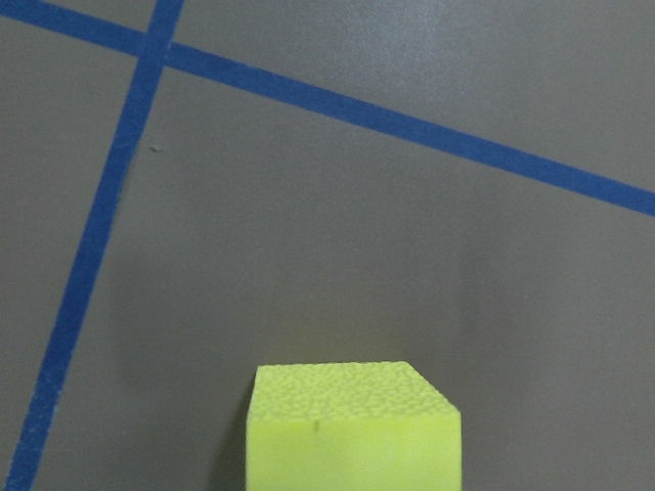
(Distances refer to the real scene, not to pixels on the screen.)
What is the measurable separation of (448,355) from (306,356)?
60mm

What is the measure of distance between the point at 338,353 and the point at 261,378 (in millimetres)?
38

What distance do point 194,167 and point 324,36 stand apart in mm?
75

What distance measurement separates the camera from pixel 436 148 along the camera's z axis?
0.196 m

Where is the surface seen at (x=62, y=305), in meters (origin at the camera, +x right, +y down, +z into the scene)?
(-0.102, 0.024, 0.181)

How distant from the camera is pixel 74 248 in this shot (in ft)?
0.598

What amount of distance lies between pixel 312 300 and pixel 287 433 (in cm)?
7.5

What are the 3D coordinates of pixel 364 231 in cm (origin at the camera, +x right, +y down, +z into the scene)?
(1.5, -0.5, 19.4)

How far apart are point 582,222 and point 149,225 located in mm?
181

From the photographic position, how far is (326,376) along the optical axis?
169 millimetres

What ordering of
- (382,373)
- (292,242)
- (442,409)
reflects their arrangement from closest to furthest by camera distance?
(442,409) → (382,373) → (292,242)

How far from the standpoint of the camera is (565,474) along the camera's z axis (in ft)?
0.671

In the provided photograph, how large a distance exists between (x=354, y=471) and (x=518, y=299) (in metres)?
0.114

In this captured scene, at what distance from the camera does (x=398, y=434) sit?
124mm

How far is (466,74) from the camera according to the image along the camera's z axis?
0.198 meters

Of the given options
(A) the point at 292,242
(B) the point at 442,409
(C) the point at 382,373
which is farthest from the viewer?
(A) the point at 292,242

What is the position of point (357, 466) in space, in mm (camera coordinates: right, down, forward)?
(8, 58, 123)

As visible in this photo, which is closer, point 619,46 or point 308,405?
point 308,405

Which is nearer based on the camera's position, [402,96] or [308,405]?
[308,405]

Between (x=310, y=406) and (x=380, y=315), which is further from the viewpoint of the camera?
(x=380, y=315)

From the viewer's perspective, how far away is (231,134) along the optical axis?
188 millimetres

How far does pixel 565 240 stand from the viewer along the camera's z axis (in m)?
0.203

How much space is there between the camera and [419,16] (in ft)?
0.644
